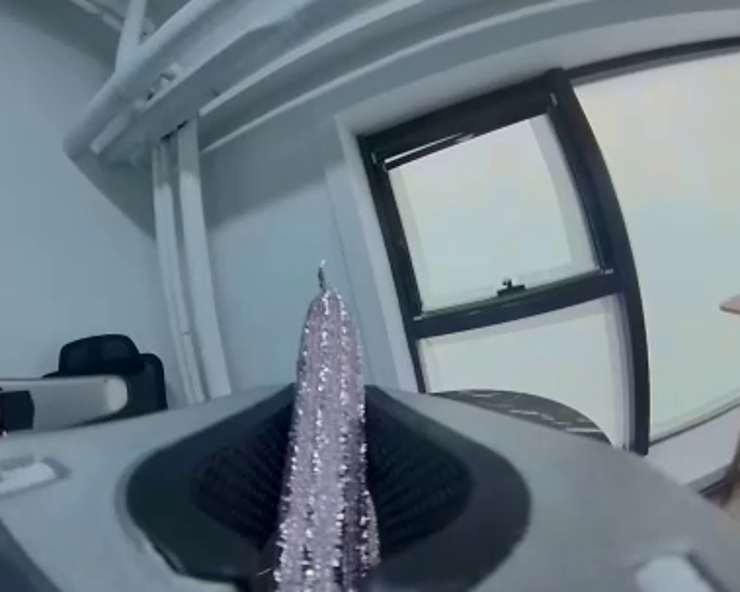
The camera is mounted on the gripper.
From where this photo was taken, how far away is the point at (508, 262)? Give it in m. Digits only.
1.209

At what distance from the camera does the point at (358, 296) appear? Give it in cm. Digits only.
103.7

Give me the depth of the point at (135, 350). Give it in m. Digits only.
0.960

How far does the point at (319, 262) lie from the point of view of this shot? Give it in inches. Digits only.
42.1

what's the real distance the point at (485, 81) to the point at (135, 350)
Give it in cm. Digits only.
175.7

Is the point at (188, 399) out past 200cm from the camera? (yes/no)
no

